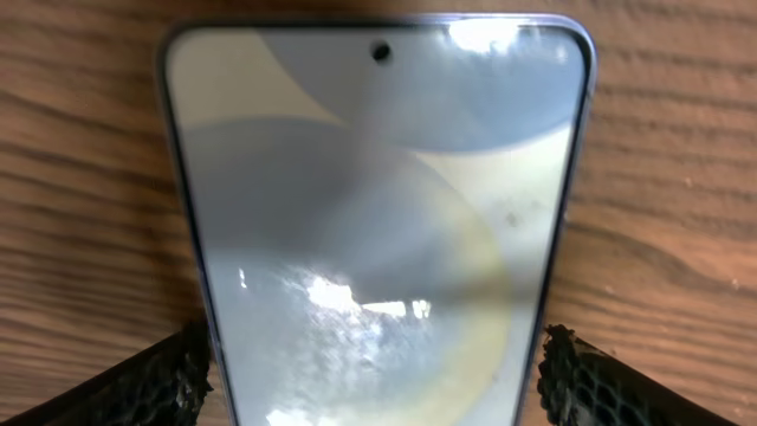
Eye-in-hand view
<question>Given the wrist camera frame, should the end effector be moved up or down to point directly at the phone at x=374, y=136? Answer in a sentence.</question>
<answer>In image space, the end effector points at the phone at x=374, y=136 after moving up.</answer>
